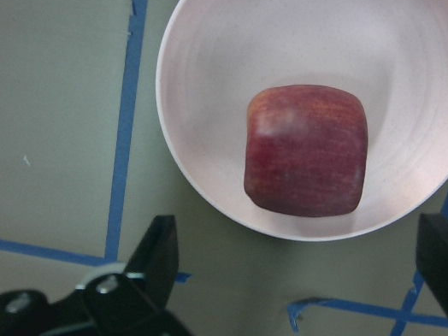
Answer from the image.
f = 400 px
How far ahead, along the approach direction, is the apple from the gripper fingers? In centimeters, please. A rough figure will do.
Answer: ~5 centimetres.
Which way to the bowl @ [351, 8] from the tool tip, left or right?
Answer: Right.
Is the apple within 4.9 centimetres of the gripper's line of approach? True or false?
Answer: True.
Advance the TCP 8 centimetres along its approach direction: would it remain short of the bowl? True or false?
Answer: True.
